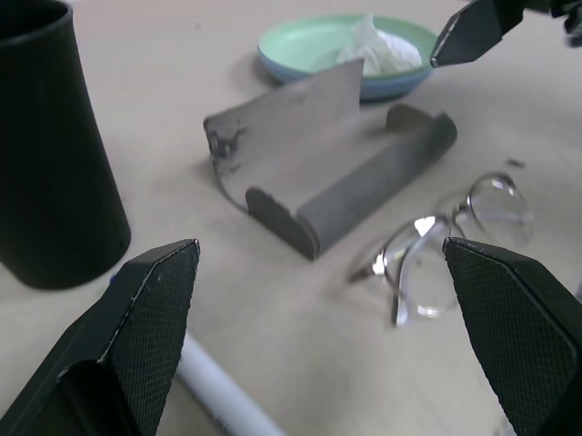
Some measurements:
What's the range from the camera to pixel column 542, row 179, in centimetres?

24.8 cm

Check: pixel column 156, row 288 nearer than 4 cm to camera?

no

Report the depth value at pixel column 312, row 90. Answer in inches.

10.6 in

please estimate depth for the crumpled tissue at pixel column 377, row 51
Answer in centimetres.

35.2 cm

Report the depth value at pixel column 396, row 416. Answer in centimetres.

13.8 cm

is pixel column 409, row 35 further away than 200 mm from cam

yes

